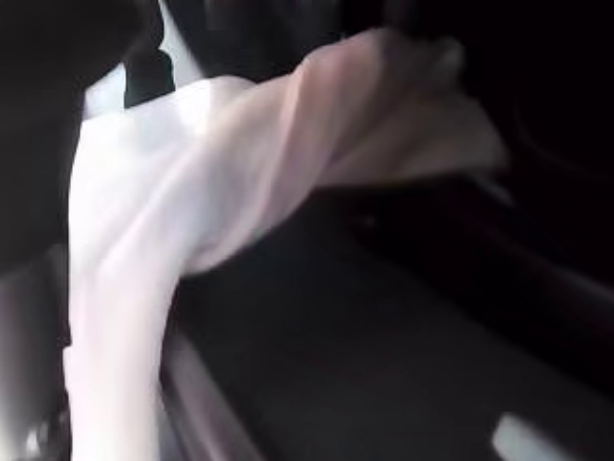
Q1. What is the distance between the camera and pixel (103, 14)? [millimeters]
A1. Approximately 57 mm.

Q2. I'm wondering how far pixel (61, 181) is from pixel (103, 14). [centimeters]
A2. Approximately 1.8 cm.

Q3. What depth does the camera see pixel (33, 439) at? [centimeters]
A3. Approximately 7.4 cm.

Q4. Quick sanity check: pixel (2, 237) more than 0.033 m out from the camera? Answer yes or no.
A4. Yes.

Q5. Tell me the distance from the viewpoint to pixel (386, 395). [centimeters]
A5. Approximately 12.0 cm.

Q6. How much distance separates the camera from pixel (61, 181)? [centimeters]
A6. Approximately 6.3 cm.

